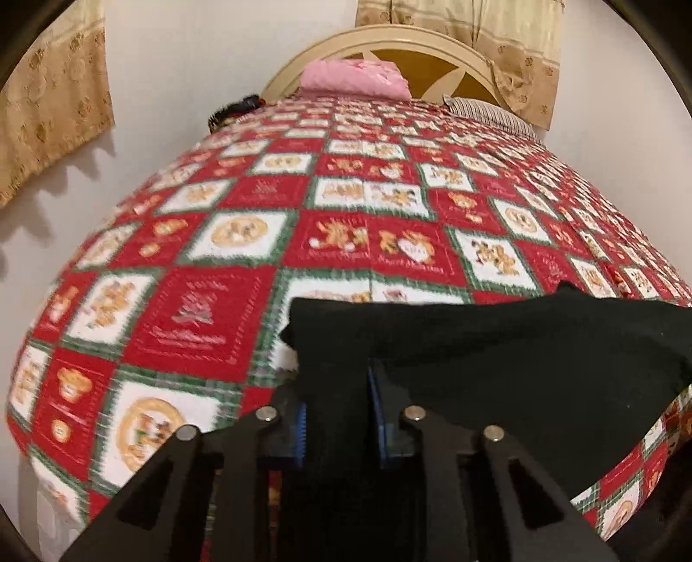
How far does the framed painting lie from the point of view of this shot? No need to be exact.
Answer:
This image doesn't seem to have a framed painting in it.
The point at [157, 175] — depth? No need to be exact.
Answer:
41cm
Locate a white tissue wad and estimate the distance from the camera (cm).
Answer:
I don't see the white tissue wad anywhere in the frame.
